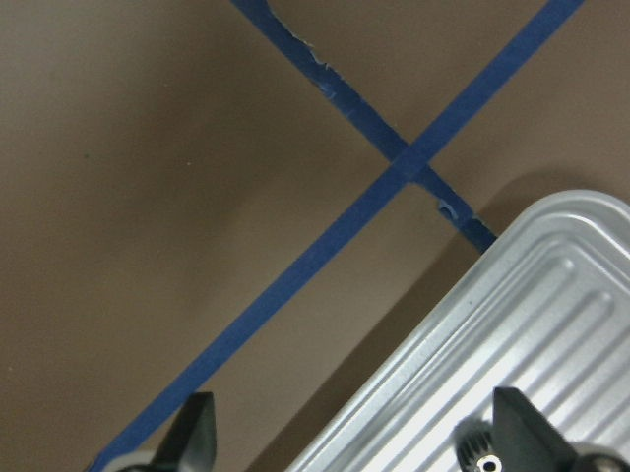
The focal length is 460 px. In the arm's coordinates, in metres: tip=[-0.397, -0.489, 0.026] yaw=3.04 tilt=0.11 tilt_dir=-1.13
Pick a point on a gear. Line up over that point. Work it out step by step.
Gear: pixel (480, 450)
Where the gripper would land: (350, 376)
Gap right in the image ~ 0.050 m
Gap up in the image ~ -0.027 m
Image right, in the arm's axes = (cos(yaw), sin(yaw)) = (cos(3.04), sin(3.04)) = (-0.995, 0.101)
Image up, in the arm's axes = (-sin(yaw), cos(yaw)) = (-0.101, -0.995)
Move = gap right * image right + gap up * image up = 0.050 * (-0.995, 0.101) + (-0.027) * (-0.101, -0.995) = (-0.047, 0.032) m
New position = tip + move = (-0.397, -0.489) + (-0.047, 0.032) = (-0.444, -0.457) m
Distance to move = sqrt((-0.047)**2 + 0.032**2) = 0.057 m
Lined up already (within 0.02 m)? 0.057 >= 0.02, so no
